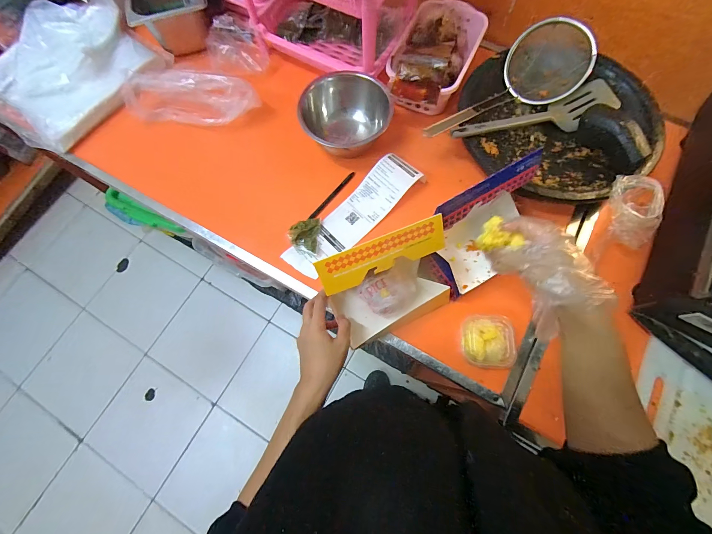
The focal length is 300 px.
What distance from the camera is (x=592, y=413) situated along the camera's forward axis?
0.317 meters

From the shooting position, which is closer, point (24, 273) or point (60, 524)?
point (60, 524)

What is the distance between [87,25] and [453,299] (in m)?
0.955

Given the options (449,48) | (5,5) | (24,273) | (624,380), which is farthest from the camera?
(24,273)

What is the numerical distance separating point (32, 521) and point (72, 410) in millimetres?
400

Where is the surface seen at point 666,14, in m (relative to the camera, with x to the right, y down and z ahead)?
(0.573, -0.467, 0.554)

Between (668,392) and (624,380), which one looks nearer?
(624,380)

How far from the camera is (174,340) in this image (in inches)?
54.84

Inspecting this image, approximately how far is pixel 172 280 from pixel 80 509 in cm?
100.8

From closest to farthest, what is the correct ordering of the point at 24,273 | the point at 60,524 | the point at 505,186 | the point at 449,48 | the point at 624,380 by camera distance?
1. the point at 624,380
2. the point at 505,186
3. the point at 449,48
4. the point at 60,524
5. the point at 24,273

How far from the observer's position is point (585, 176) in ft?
1.704

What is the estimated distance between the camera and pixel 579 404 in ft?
1.068

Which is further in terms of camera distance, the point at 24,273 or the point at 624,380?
the point at 24,273

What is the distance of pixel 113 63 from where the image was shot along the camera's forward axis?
623 mm

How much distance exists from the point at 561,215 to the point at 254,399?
133.5 cm

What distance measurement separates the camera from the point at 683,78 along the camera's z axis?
0.579 metres

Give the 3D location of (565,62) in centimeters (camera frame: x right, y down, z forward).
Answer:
(39.7, -38.8, 56.9)

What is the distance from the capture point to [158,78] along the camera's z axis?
0.580 meters

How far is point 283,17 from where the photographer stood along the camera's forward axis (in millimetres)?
635

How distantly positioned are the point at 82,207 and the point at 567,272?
1.961 m

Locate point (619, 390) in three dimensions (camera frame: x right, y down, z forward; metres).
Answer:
(0.264, 0.123, 0.300)

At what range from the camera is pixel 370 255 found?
1.242 ft

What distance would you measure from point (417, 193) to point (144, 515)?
1560 mm
